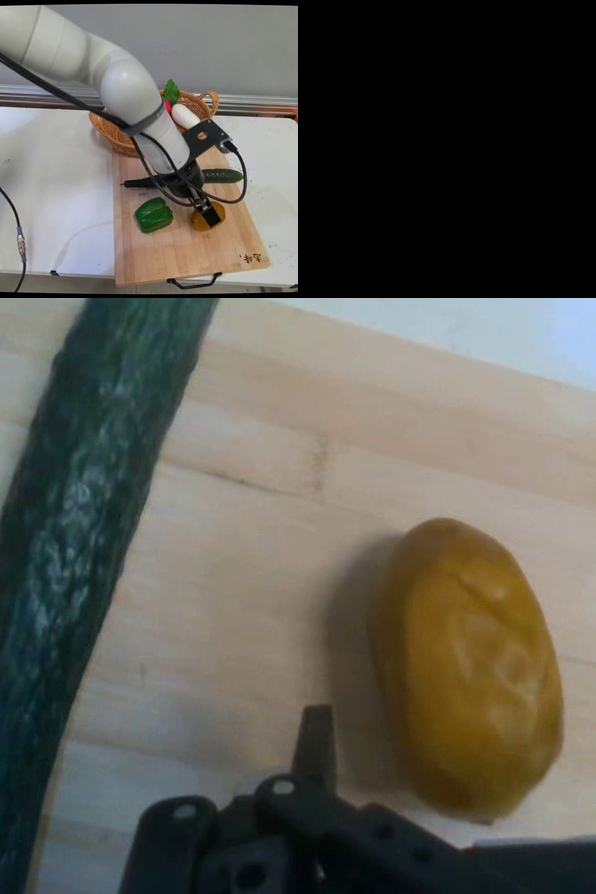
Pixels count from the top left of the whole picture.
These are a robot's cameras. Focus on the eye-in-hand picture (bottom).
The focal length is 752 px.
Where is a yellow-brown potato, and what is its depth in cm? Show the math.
Location: (470, 662)
Opposite edges: (428, 520), (505, 814)
Span in the image = √((505 − 428)² + (814 − 520)²) = 304 px
Physical span ≈ 8.5 cm
Depth = focal length × physical span ÷ span in the image = 752 × 8.5 ÷ 304 = 21.0 cm
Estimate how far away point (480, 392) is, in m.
0.27
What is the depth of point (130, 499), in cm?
22.0
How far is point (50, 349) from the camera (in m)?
0.25
